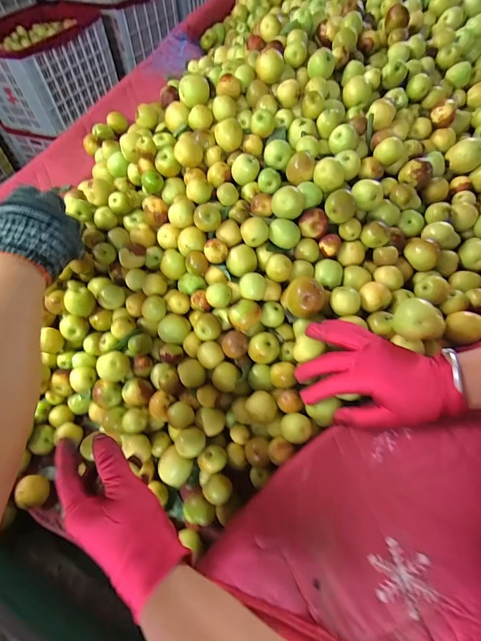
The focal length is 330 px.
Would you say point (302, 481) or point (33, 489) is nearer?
point (302, 481)

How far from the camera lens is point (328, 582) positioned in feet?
0.94

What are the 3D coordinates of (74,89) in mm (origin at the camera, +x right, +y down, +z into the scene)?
(-678, -931, 1364)

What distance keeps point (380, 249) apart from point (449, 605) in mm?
360

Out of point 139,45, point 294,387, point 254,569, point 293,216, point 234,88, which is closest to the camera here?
point 254,569

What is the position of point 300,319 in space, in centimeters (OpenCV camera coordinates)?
(7.4, 0.1, 41.0)

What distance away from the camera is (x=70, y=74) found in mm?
1324

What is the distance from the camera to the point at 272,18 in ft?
1.78

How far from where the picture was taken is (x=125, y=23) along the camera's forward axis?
5.031 ft

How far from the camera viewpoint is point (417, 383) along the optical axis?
0.32m

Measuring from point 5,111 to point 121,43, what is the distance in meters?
0.62

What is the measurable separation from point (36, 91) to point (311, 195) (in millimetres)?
1359

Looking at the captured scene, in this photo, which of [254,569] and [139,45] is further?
[139,45]

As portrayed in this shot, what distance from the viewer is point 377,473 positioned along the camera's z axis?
319 millimetres

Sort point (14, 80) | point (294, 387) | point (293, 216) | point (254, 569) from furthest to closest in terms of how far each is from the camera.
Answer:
1. point (14, 80)
2. point (293, 216)
3. point (294, 387)
4. point (254, 569)

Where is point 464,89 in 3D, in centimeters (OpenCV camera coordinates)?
(38.5, -39.6, 59.3)

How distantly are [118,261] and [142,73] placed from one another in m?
0.55

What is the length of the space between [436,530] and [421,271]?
29.4cm

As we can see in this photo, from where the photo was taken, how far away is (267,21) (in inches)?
21.38

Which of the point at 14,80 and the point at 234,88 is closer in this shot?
the point at 234,88

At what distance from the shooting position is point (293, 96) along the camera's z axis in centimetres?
48.1

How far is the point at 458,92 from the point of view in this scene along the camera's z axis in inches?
23.22

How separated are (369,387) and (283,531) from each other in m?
0.16
